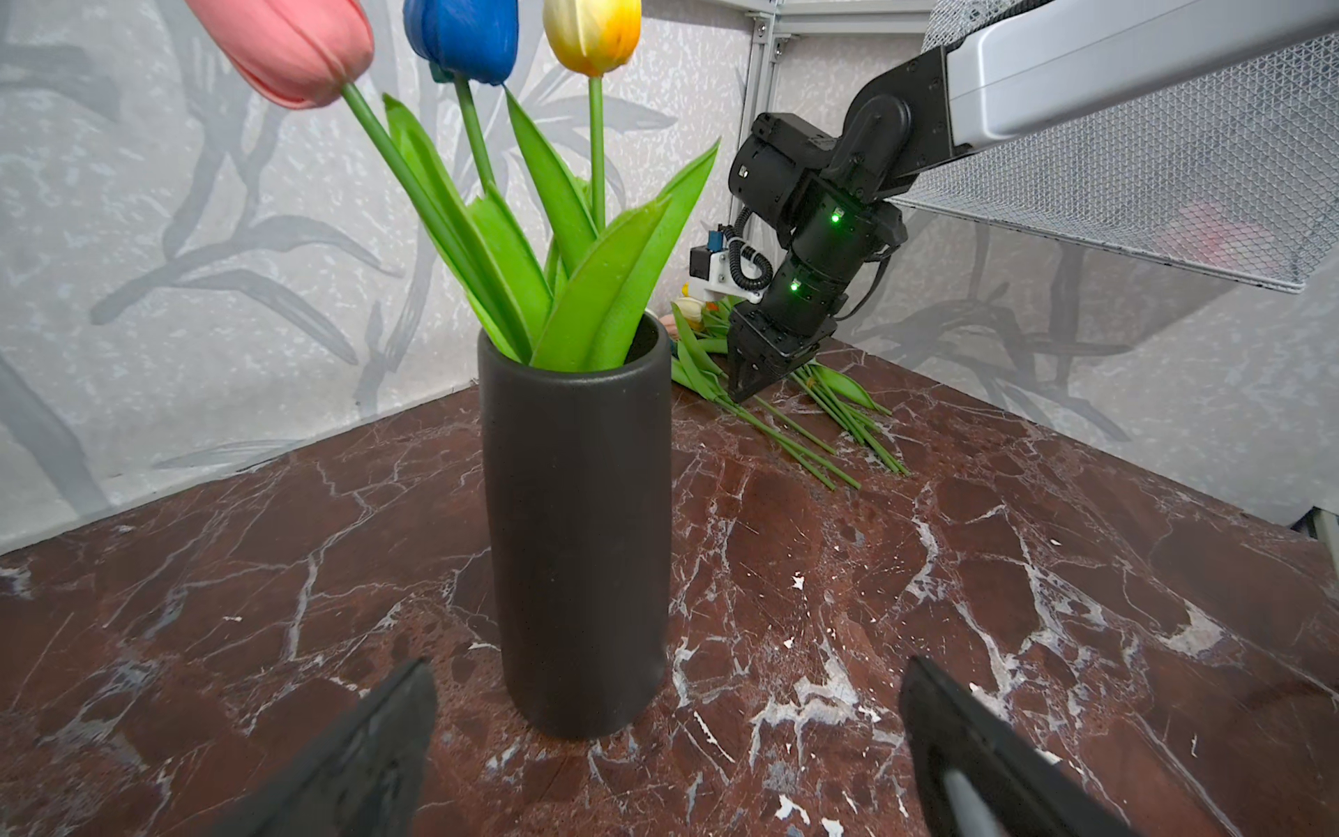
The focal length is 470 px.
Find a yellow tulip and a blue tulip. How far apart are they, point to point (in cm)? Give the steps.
Yellow tulip: at (593, 30), depth ~ 15.3 cm
Blue tulip: at (462, 33), depth ~ 14.0 cm
Gap in the image plane ~ 3.8 cm
Depth gap = 15.3 - 14.0 = 1.3 cm
Total distance = sqrt(gap in the image plane**2 + depth gap**2) = sqrt(3.8**2 + 1.3**2) = 4.0 cm
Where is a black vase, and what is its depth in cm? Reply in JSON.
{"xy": [574, 428], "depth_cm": 16.2}
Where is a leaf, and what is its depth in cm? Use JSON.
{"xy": [583, 303], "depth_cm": 15.5}
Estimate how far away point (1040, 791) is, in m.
0.06
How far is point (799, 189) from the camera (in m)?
0.36
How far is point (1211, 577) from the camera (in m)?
0.39
